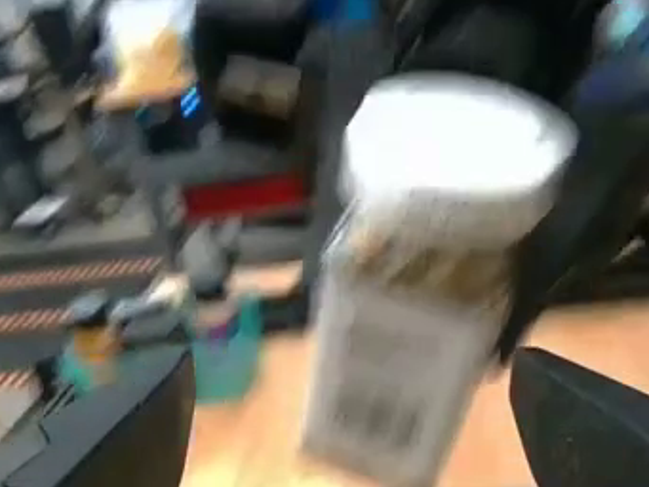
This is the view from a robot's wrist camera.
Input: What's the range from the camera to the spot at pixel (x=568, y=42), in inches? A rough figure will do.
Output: 7 in
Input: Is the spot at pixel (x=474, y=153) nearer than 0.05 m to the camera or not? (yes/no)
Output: no
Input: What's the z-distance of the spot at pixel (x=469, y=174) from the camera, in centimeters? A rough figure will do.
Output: 12 cm
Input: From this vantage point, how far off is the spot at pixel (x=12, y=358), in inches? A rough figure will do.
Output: 101 in
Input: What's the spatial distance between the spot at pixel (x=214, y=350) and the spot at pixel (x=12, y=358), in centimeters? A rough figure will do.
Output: 239 cm
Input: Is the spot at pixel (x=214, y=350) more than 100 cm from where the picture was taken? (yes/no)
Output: no
